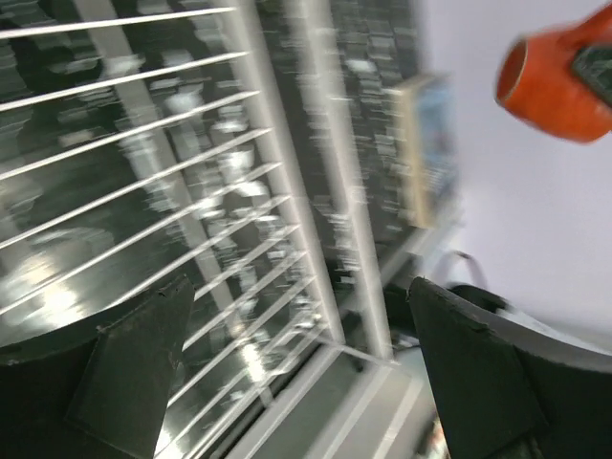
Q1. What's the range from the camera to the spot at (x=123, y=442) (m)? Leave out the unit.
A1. 0.091

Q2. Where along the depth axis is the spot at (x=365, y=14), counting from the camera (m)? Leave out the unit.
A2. 0.416

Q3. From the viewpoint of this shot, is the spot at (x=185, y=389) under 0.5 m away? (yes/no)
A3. yes

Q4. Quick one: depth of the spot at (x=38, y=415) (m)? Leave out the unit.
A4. 0.062

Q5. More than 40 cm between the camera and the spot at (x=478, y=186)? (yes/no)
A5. yes

